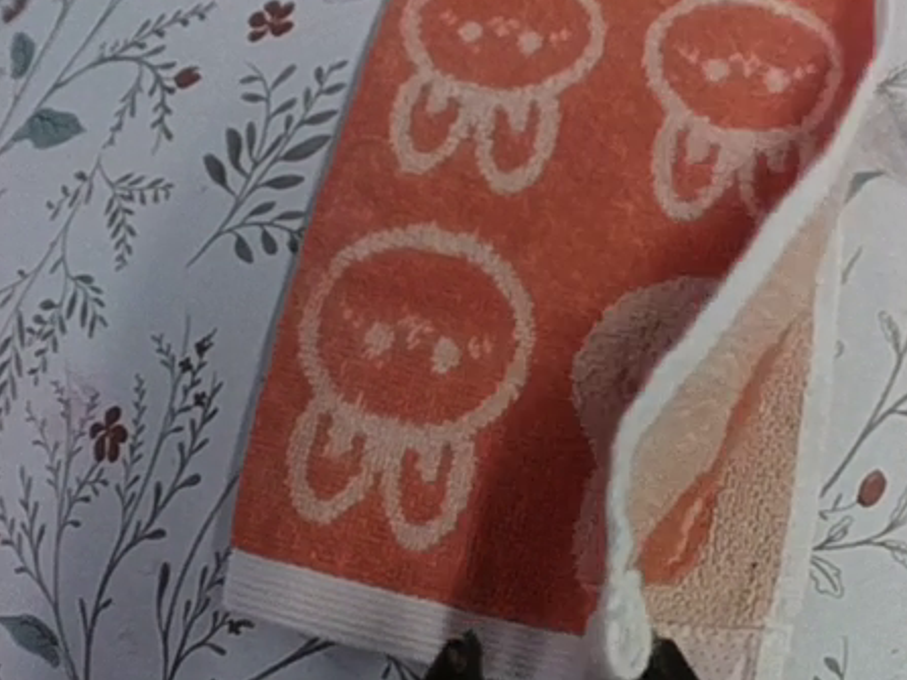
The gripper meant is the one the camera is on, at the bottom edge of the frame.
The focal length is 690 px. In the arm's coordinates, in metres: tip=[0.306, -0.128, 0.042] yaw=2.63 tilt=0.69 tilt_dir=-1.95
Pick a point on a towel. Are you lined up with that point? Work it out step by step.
Towel: pixel (625, 43)
Where the gripper would land if it went straight down: (578, 627)
Error right in the picture: about 0.013 m
Error up in the picture: about 0.130 m
Picture right, in the arm's axes = (cos(yaw), sin(yaw)) = (cos(2.63), sin(2.63)) = (-0.872, 0.490)
Picture up, in the arm's axes = (-sin(yaw), cos(yaw)) = (-0.490, -0.872)
Move = error right * picture right + error up * picture up = 0.013 * (-0.872, 0.490) + 0.130 * (-0.490, -0.872) = (-0.075, -0.107) m
Goal = tip + move = (0.306, -0.128) + (-0.075, -0.107) = (0.231, -0.235) m
Length of the move = sqrt((-0.075)^2 + (-0.107)^2) = 0.131 m
Lined up (within 0.02 m)? 0.131 >= 0.02, so no
